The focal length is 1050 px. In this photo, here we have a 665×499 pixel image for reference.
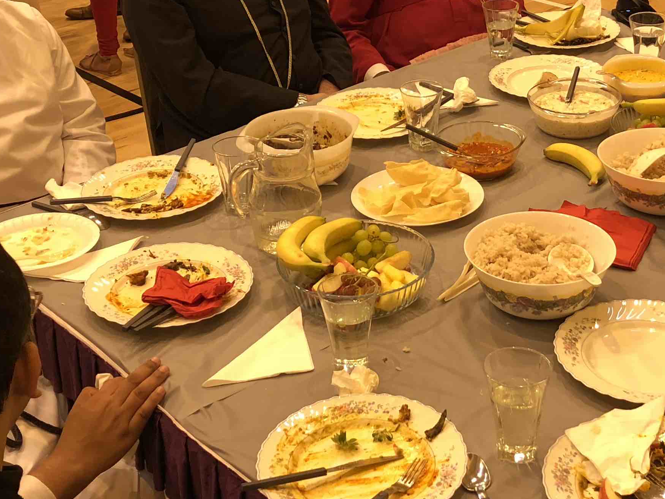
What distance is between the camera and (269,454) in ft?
5.45

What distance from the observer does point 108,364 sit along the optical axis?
1954 mm

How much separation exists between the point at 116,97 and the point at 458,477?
13.4 ft

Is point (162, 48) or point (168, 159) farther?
point (162, 48)

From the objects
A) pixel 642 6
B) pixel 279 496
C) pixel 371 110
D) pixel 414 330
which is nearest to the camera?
pixel 279 496

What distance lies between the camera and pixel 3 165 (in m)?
2.82

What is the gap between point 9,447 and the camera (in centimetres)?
219

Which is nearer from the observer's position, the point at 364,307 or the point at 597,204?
the point at 364,307

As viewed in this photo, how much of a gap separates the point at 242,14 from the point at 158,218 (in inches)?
46.3

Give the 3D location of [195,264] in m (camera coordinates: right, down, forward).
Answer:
(-0.27, 0.03, 2.15)

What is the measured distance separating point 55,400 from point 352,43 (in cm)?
186

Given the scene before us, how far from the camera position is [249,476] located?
1.65m

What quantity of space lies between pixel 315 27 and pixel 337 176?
50.9 inches

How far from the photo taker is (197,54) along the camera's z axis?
3200 mm

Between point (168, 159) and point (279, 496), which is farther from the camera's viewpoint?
point (168, 159)

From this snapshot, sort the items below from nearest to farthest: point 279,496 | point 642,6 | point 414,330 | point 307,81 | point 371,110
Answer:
point 279,496, point 414,330, point 371,110, point 307,81, point 642,6

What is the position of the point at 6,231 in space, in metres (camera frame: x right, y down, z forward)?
(-0.71, -0.04, 2.35)

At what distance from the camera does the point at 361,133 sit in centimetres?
262

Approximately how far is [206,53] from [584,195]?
1.49m

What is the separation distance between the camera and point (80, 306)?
2118 mm

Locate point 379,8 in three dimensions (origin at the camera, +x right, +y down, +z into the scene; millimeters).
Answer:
(172, -886, 3815)

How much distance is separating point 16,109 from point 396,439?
165 centimetres

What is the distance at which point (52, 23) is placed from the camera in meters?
6.54
